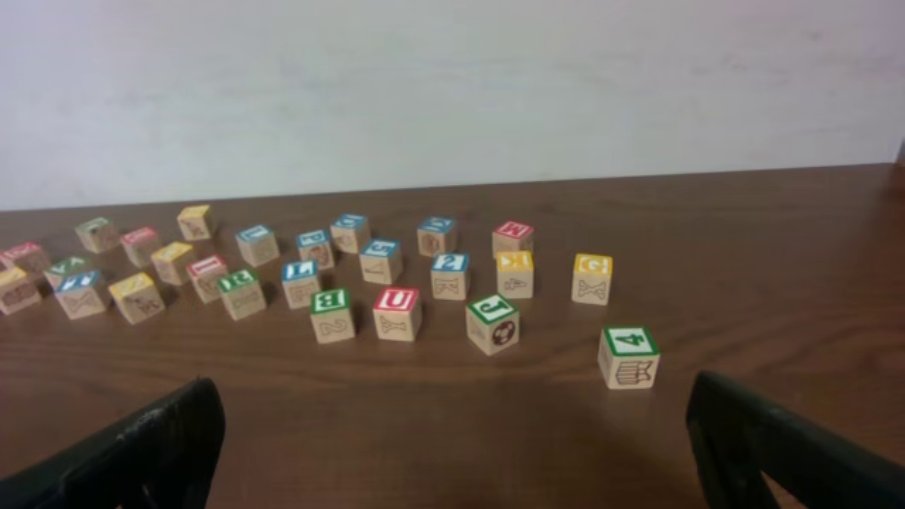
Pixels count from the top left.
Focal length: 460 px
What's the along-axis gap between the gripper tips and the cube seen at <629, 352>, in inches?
6.8 in

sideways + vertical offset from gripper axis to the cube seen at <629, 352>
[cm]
11.7 cm to the right, 11.2 cm down

